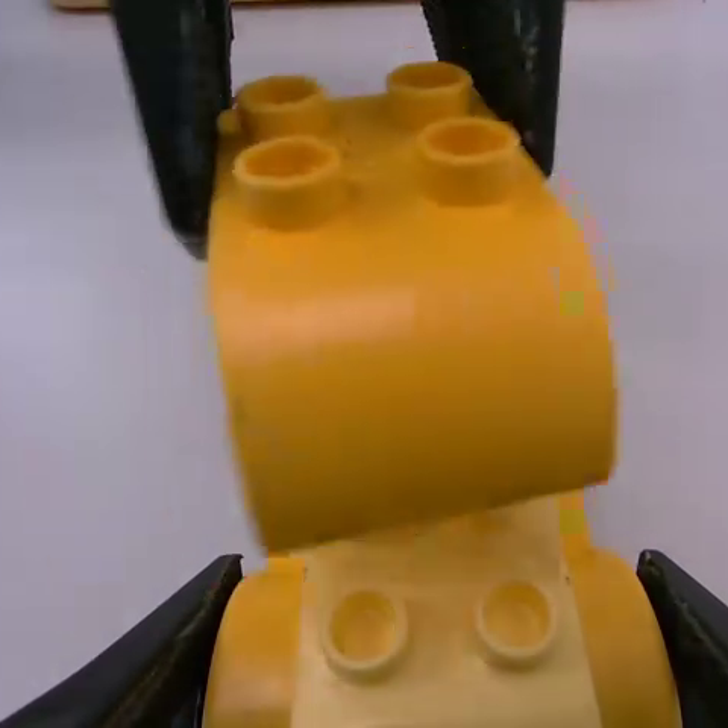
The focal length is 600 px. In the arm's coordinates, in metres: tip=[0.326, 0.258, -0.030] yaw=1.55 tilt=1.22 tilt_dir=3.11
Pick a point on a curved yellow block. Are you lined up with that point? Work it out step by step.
Curved yellow block: at (410, 381)
Where the gripper would land if lowered vertically: (444, 589)
Gap right in the image ≈ -0.004 m
Gap up in the image ≈ -0.005 m, after correcting for the viewing angle (in raw pixels, the point is above the landing spot)
Image right, in the arm's axes = (cos(yaw), sin(yaw)) = (cos(1.55), sin(1.55)) = (0.021, 1.000)
Image up, in the arm's axes = (-sin(yaw), cos(yaw)) = (-1.000, 0.021)
Move = gap right × image right + gap up × image up = -0.004 × (0.021, 1.000) + (-0.005) × (-1.000, 0.021) = (0.005, -0.004) m
New position = tip + move = (0.326, 0.258) + (0.005, -0.004) = (0.331, 0.254) m
Length of the move = √(0.005² + (-0.004)²) = 0.006 m
Lined up (within 0.02 m)? 0.006 < 0.02, so yes
